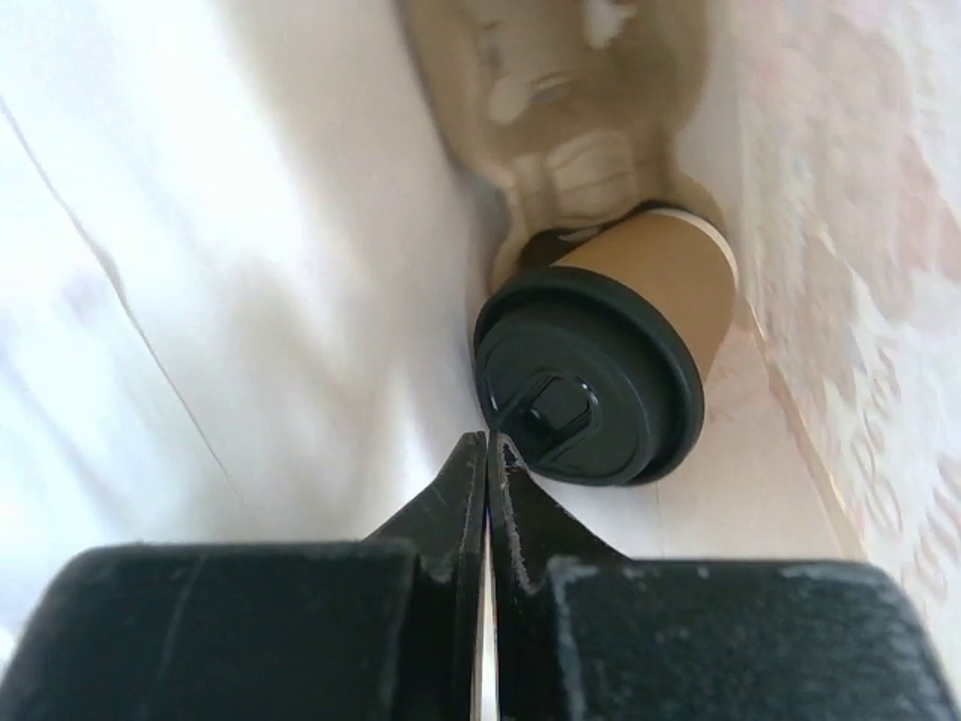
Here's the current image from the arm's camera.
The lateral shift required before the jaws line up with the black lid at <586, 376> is 3.9 cm right.
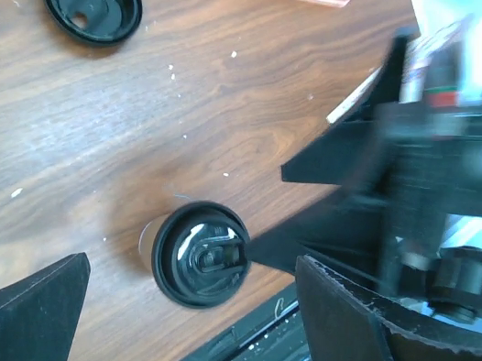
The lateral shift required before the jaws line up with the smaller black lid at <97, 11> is 9.8 cm left.
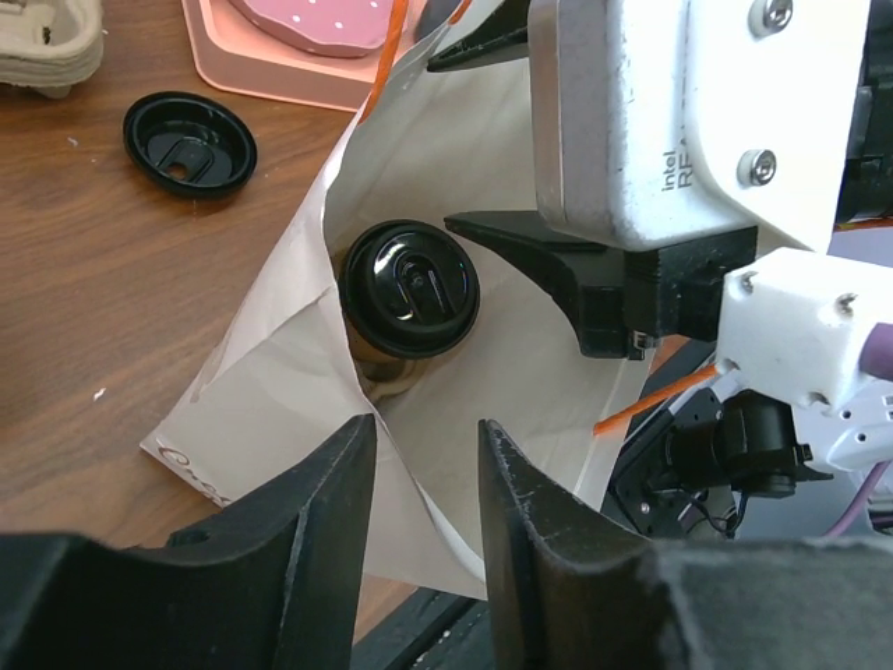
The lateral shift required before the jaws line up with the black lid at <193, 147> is 18.9 cm left.
